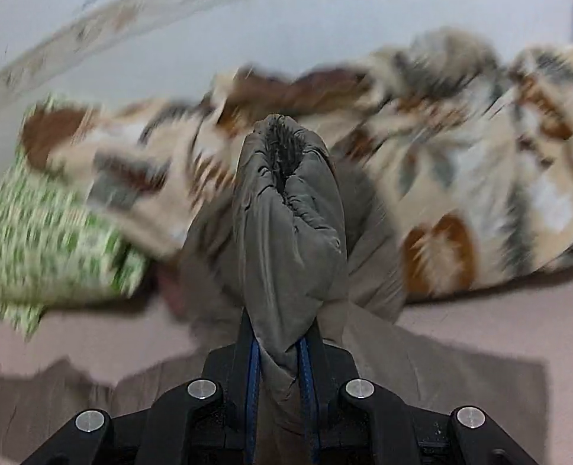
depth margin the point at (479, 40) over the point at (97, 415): 17.0 inches.
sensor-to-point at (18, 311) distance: 24.4 inches.
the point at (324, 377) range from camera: 3.4 inches.
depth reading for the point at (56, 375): 15.9 inches.
